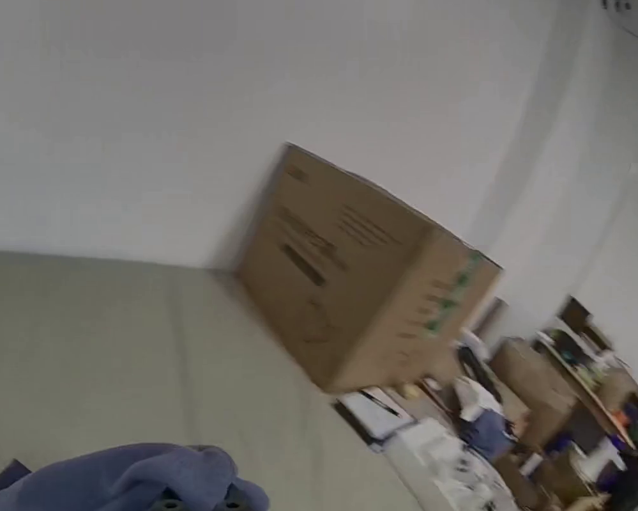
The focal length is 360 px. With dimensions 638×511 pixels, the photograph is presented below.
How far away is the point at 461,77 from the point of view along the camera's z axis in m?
1.511

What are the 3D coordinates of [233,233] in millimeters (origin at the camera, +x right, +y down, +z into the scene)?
(-289, -78, 1228)

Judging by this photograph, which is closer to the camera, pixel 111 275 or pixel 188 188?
pixel 111 275

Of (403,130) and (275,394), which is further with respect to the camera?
(403,130)

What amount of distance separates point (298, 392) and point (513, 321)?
101.17 inches

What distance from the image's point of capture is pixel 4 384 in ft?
1.359

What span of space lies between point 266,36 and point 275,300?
0.794 meters

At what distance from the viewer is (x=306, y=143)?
122.7cm

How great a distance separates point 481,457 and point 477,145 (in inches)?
57.46

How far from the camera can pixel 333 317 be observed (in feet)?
3.047

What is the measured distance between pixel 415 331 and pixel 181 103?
2.893ft

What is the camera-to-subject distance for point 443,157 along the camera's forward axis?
1.701 meters

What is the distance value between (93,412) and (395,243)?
2.351ft

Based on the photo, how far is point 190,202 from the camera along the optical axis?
42.26 inches

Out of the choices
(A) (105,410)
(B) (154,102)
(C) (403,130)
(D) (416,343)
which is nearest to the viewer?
(A) (105,410)

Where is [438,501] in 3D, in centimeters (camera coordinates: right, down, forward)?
(31.1, 51.9, 68.1)

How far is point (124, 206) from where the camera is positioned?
0.938 metres

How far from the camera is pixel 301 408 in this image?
795 mm

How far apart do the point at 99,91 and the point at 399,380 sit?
1.193 meters

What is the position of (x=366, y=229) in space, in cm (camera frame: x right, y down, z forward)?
(11.9, -6.6, 90.8)

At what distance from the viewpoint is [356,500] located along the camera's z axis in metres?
0.627

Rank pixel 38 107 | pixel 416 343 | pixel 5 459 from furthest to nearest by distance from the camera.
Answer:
pixel 416 343
pixel 38 107
pixel 5 459

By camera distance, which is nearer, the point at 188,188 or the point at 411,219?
the point at 411,219
